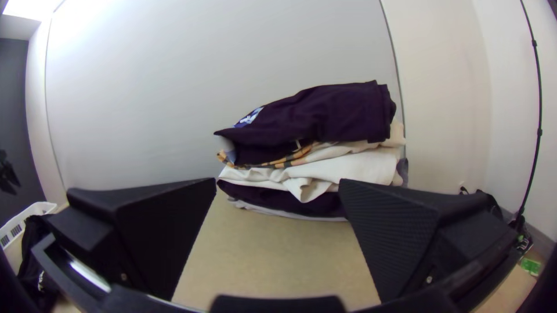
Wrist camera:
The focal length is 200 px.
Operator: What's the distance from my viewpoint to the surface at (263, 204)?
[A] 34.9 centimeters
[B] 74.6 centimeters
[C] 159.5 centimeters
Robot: A
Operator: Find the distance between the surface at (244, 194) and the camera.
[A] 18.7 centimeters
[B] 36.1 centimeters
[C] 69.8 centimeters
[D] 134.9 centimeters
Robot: B
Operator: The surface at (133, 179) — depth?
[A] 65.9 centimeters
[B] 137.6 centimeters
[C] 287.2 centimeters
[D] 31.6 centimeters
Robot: A
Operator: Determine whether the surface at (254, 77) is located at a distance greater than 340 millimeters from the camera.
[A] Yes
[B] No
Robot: A
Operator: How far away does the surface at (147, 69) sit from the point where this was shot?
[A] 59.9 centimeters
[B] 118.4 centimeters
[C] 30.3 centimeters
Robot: A
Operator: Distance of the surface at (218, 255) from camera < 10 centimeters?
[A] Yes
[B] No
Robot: B
